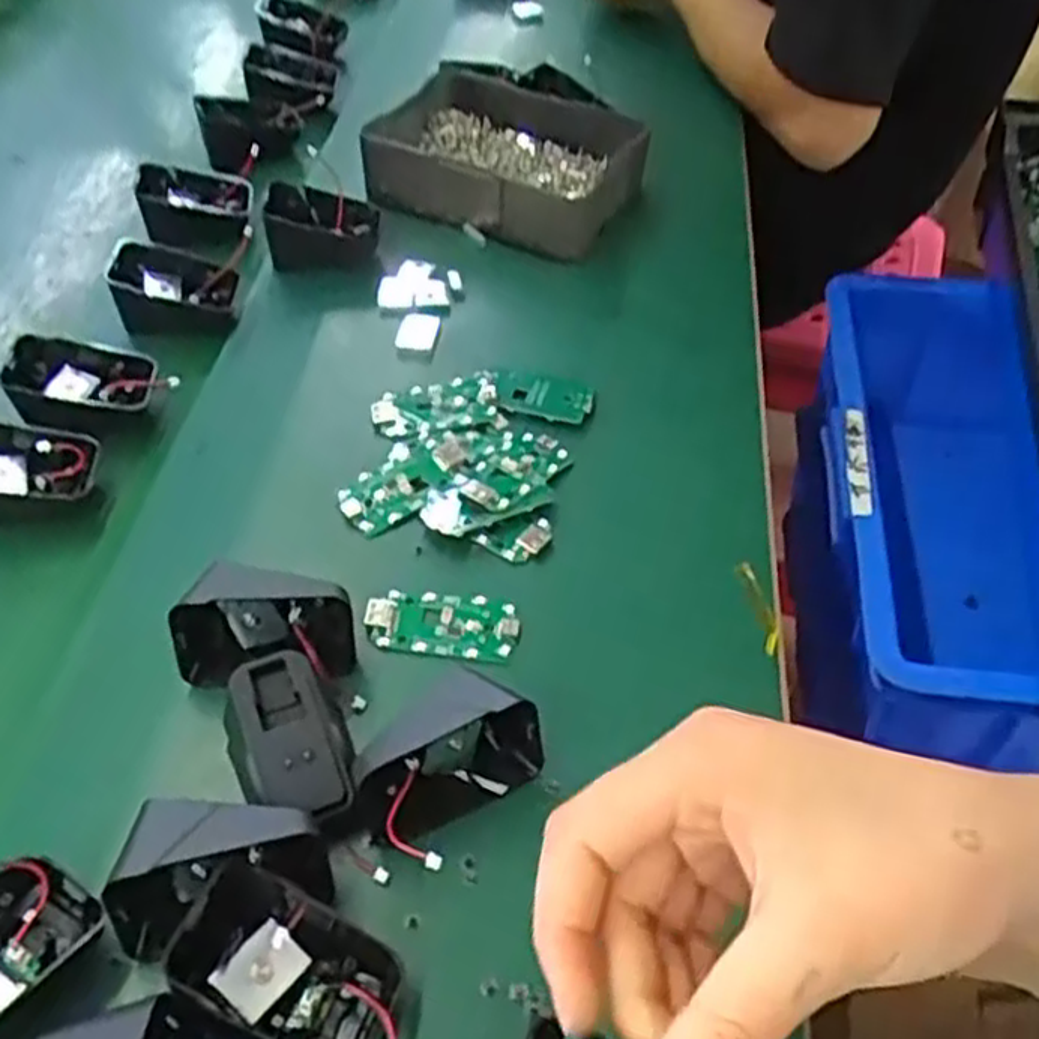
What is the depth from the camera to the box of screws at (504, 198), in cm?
66.2
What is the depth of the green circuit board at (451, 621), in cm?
42.5
